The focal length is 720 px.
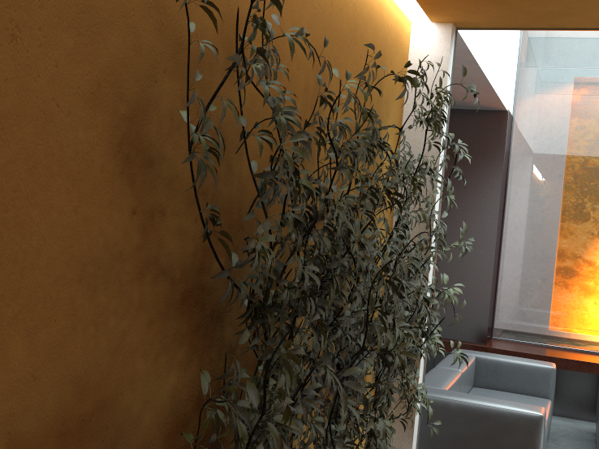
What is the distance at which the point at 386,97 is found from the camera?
157 inches

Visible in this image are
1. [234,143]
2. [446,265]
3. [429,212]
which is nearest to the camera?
[234,143]

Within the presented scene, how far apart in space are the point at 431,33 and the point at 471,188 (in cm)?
328

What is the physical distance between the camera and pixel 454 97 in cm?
677

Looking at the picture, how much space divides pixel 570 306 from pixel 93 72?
670cm

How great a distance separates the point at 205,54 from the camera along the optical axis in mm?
2163

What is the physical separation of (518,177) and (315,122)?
5.85m

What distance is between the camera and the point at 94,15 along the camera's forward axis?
1692 mm

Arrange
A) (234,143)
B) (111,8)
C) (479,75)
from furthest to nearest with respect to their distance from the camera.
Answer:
(479,75)
(234,143)
(111,8)

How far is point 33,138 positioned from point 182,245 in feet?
2.20

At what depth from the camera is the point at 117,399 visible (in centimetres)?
191

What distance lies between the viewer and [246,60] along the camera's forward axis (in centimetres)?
208

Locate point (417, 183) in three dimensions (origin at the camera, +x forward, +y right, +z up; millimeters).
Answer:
(3436, 568, 199)

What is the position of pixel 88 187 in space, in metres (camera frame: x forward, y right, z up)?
(1.73, -0.50, 0.09)

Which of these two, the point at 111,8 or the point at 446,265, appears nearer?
the point at 111,8

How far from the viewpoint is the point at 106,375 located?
1857mm

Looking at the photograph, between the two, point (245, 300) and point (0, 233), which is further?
point (245, 300)

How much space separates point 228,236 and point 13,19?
2.58 ft

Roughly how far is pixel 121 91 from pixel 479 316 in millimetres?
6060

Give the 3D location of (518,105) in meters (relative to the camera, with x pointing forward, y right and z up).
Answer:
(7.62, 2.35, 1.27)

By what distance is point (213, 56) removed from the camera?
2.21 meters

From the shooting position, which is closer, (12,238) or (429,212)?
(12,238)

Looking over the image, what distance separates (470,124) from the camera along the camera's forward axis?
289 inches
